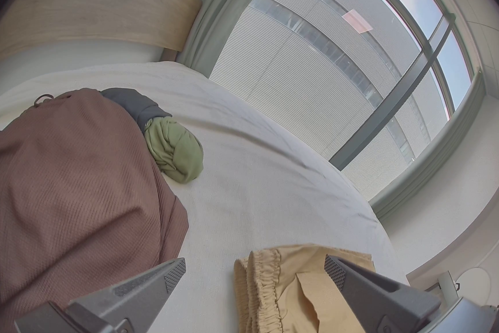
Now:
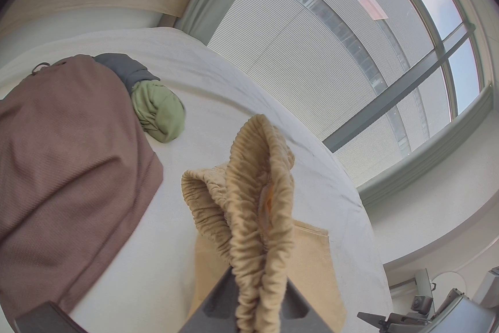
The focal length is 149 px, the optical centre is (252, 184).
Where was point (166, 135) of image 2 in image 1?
[185, 175]
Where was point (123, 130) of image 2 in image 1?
[140, 174]
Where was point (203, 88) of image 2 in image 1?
[213, 121]
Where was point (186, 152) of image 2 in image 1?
[207, 192]
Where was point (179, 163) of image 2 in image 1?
[202, 204]
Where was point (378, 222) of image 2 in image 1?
[395, 234]
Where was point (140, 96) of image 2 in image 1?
[154, 134]
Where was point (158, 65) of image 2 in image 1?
[166, 100]
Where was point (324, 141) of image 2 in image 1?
[330, 161]
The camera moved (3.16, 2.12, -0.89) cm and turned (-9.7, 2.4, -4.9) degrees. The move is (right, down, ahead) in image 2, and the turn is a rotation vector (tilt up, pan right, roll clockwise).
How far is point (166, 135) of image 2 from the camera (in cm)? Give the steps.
Same point in image 1: (185, 175)
Lens distortion: too large to triangulate
Estimated depth ≈ 21.3 cm
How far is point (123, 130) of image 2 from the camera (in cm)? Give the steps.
Same point in image 1: (140, 174)
Lens distortion: too large to triangulate
Estimated depth ≈ 15.0 cm
